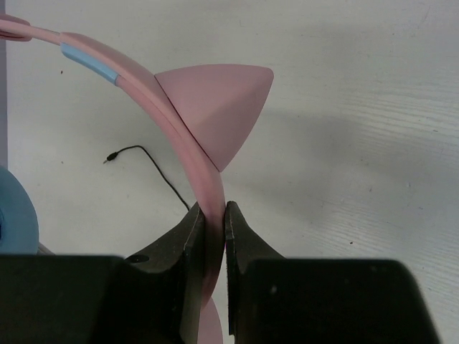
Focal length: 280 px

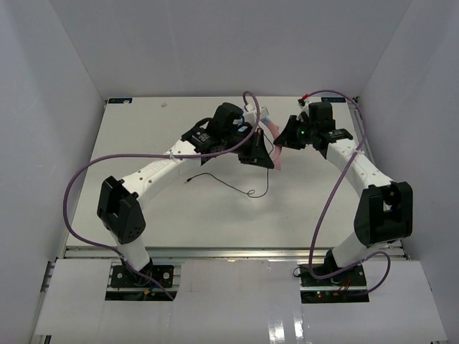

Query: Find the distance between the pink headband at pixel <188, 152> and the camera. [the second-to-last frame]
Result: I'd say 11.1 centimetres.
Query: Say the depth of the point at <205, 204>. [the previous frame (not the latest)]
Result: Estimated at 11.9 centimetres.
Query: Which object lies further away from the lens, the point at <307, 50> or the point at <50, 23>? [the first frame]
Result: I think the point at <50, 23>.
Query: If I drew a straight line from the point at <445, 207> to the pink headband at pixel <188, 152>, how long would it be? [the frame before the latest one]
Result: About 22.4 centimetres, straight-line.
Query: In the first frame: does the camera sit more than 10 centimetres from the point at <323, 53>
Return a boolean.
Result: true
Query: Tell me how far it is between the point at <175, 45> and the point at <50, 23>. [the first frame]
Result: Best guess: 32.4 centimetres.
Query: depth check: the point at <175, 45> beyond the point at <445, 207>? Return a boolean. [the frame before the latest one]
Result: true
